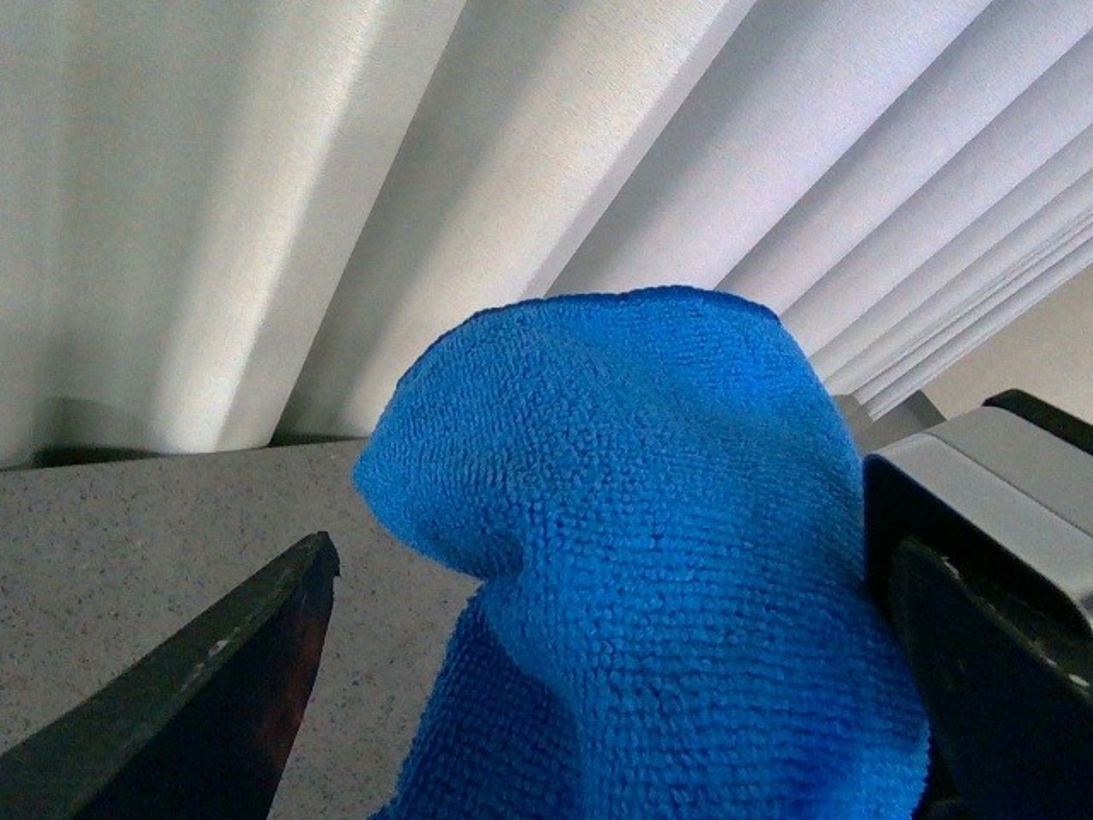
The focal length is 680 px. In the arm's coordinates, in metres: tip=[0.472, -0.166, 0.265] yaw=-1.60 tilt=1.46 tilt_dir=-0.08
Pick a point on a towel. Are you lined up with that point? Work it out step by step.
Towel: at (649, 566)
Where the gripper would land if lowered straight down: (605, 564)
Error right in the picture ≈ 0.002 m
Error up in the picture ≈ -0.005 m
Picture right, in the arm's axes = (cos(yaw), sin(yaw)) = (cos(-1.60), sin(-1.60)) = (-0.029, -1.000)
Picture up, in the arm's axes = (-sin(yaw), cos(yaw)) = (1.000, -0.029)
Move = error right × picture right + error up × picture up = 0.002 × (-0.029, -1.000) + (-0.005) × (1.000, -0.029) = (-0.005, -0.002) m
Target = tip + move = (0.472, -0.166) + (-0.005, -0.002) = (0.467, -0.168) m
Length of the move = √((-0.005)² + (-0.002)²) = 0.005 m
Lined up (within 0.02 m)? 0.005 < 0.02, so yes
